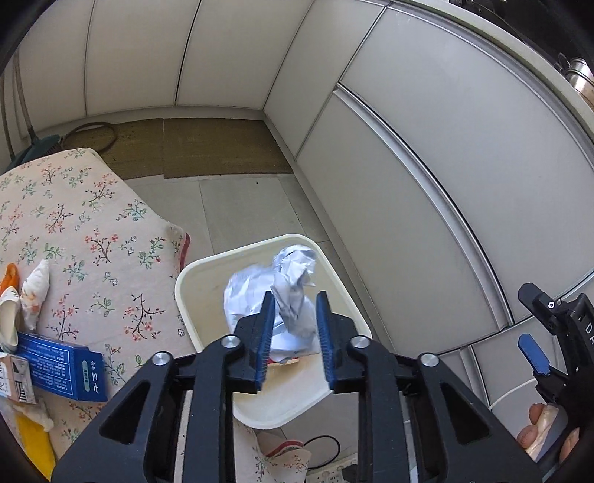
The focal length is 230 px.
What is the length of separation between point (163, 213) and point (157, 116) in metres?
0.520

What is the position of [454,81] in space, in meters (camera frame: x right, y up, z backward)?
(0.304, 0.311, -0.276)

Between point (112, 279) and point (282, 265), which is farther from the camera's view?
point (112, 279)

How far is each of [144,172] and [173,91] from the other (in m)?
0.365

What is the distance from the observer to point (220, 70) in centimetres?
66.2

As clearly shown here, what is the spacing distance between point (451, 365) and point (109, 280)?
631 mm

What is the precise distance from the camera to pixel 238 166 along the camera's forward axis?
0.770 meters

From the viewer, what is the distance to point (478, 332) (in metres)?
0.320

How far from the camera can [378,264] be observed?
1.766 feet

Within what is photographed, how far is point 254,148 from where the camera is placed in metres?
0.859

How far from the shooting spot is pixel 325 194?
0.666 m

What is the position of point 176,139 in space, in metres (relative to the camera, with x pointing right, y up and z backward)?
(-0.460, 0.392, -0.722)

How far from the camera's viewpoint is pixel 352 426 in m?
0.444

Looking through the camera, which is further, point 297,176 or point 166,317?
point 297,176

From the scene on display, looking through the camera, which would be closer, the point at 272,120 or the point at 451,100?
the point at 451,100

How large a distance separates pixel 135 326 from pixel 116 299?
0.041m

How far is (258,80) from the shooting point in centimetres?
77.2

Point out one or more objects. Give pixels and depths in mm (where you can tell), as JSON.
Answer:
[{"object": "wrapper", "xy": [35, 294]}, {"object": "blue box", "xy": [64, 368]}, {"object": "cream waste bin", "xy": [193, 275], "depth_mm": 263}, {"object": "crumpled white paper ball", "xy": [286, 285], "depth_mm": 114}, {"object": "power strip", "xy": [333, 473]}, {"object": "floral tablecloth", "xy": [93, 231]}]
